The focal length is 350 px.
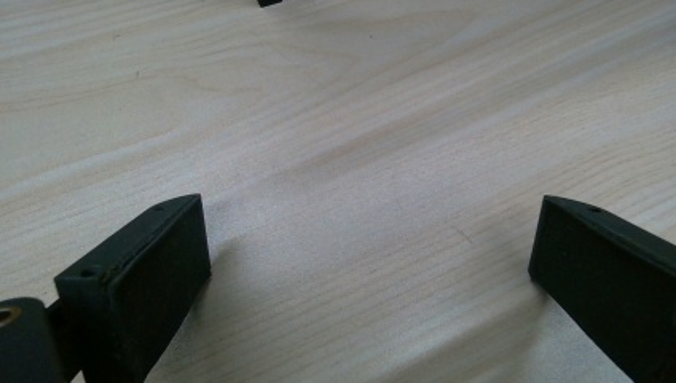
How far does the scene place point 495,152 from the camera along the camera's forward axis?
0.16m

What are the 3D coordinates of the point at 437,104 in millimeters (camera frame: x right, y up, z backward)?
(52, 45, -179)

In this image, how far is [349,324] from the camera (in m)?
0.13

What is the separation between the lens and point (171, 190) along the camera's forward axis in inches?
6.03

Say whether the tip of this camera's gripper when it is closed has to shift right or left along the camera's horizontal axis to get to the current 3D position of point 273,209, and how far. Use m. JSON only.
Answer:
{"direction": "left", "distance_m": 0.038}

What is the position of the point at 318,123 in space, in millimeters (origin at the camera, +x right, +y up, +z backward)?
(-9, 33, -172)

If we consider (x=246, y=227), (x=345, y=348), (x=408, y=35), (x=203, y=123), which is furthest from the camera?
(x=408, y=35)

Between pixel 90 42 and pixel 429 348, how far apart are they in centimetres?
24.1

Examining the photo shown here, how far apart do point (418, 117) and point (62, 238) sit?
0.552 ft

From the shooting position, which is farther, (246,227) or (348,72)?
(348,72)

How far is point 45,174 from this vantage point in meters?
0.16

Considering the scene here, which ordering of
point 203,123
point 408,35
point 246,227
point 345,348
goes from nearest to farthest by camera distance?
point 345,348 < point 246,227 < point 203,123 < point 408,35

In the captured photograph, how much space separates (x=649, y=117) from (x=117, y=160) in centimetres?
26.4

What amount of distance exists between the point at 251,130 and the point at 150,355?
0.382 ft

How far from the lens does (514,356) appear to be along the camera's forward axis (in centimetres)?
12.2

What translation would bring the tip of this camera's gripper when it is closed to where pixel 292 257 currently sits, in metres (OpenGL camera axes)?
(-0.028, -0.020, -0.027)

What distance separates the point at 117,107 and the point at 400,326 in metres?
0.17

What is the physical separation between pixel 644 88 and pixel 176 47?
261mm

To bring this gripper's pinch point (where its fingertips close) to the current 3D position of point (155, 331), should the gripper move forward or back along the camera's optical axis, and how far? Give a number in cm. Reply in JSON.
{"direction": "back", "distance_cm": 3.8}

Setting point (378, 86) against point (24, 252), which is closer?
point (24, 252)

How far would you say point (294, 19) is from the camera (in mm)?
210

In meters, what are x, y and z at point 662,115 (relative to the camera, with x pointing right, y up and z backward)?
(0.167, 0.039, -0.176)

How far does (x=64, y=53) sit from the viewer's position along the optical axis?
19.5 cm

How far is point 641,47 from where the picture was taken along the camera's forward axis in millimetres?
200

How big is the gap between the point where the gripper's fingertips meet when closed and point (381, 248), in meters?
0.03

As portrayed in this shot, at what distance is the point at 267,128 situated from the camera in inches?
6.71

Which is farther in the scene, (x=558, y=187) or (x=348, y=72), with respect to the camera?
(x=348, y=72)
